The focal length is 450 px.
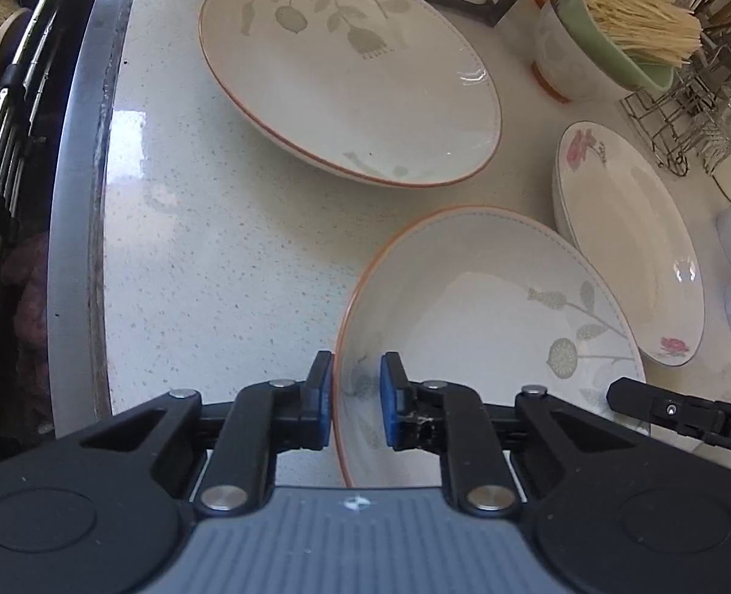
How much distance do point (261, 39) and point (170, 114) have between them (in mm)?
76

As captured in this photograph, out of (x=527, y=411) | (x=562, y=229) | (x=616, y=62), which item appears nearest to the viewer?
(x=527, y=411)

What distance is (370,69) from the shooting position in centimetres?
26.4

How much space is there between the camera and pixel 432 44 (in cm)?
27.5

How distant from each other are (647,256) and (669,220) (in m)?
0.049

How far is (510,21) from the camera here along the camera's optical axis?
39.6 cm

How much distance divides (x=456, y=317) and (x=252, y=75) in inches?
6.60

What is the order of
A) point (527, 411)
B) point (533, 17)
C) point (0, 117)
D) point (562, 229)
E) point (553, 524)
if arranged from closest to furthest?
1. point (553, 524)
2. point (527, 411)
3. point (0, 117)
4. point (562, 229)
5. point (533, 17)

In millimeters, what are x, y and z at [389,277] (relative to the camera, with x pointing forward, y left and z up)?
(180, -10, 8)

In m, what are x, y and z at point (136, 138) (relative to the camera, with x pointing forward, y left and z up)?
(0.188, 0.110, 0.074)

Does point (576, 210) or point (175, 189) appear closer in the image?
point (175, 189)

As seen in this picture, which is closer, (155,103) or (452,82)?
(155,103)

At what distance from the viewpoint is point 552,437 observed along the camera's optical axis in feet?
0.260

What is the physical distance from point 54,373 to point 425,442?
13.9cm

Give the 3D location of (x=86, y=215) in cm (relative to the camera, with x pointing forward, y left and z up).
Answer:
(16.8, 12.0, 3.3)

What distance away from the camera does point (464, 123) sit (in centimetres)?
25.9

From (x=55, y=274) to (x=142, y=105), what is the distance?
0.097 m

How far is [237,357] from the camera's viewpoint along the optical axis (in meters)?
0.180

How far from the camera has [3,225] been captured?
0.635 feet

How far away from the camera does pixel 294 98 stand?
0.233 metres

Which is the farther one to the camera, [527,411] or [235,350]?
[235,350]

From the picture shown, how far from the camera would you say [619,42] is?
29.9 centimetres

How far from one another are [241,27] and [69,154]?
0.120 metres
